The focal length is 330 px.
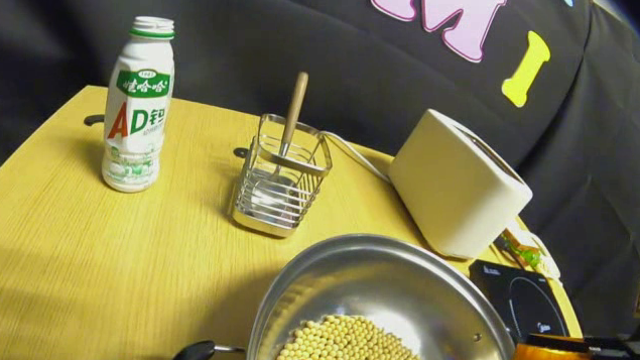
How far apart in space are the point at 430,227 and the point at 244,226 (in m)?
0.295

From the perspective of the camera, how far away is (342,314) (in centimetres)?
26.9

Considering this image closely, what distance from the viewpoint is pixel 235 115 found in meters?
0.569

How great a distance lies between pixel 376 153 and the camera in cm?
70.9

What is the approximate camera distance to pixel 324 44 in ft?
2.032

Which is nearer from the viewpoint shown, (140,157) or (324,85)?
(140,157)

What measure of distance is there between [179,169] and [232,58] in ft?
1.121

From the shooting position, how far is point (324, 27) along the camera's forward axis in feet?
1.959

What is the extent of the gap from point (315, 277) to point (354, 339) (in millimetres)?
76

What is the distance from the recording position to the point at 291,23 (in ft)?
1.884

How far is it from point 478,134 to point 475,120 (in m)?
0.058

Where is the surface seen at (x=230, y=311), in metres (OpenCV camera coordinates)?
(-0.066, 0.118, 0.228)

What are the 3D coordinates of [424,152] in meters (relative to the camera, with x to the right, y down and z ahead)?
(0.181, -0.055, 0.530)

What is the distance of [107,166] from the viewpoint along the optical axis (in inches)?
10.45

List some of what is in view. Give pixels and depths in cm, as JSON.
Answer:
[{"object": "tabletop", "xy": [41, 276], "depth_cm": 16.2}, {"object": "soybeans", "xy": [350, 358], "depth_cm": 23.5}]

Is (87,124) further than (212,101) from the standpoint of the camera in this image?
No

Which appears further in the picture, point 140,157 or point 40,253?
point 140,157

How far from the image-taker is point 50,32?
371 millimetres
